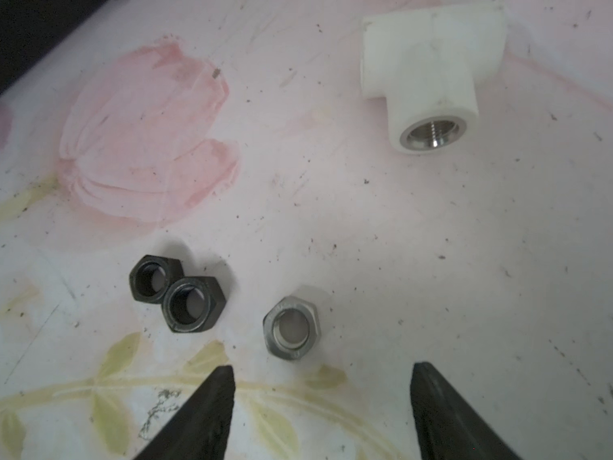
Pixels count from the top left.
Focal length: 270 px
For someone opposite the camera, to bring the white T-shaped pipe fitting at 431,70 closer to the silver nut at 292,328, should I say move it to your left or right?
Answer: right
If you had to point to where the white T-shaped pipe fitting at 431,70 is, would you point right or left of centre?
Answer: right
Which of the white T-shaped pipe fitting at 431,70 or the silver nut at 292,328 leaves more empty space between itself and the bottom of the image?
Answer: the white T-shaped pipe fitting
